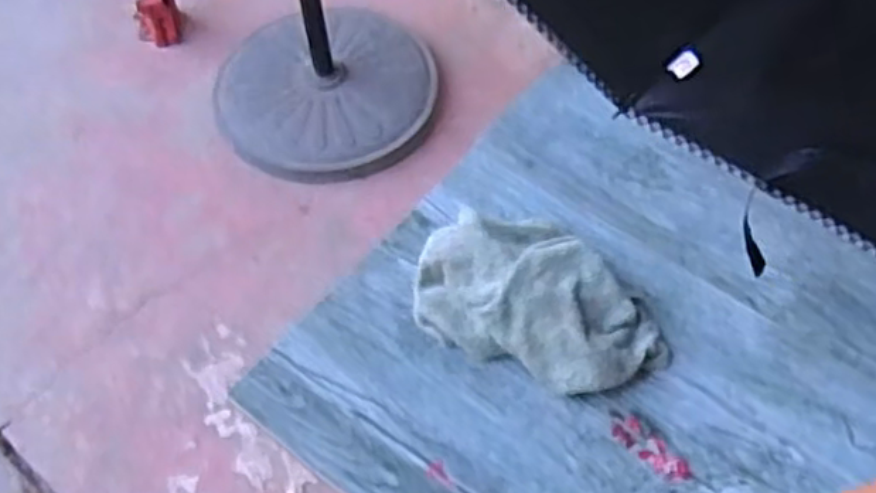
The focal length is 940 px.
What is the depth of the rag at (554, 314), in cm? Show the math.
Endpoints: (421, 251), (666, 357)
Actual size ~ 22.7 cm
Apparent size = sqrt((666 - 421)**2 + (357 - 251)**2) = 267 px
Distance from the camera = focal length * actual size / apparent size = 940 * 22.7 / 267 = 79.9 cm
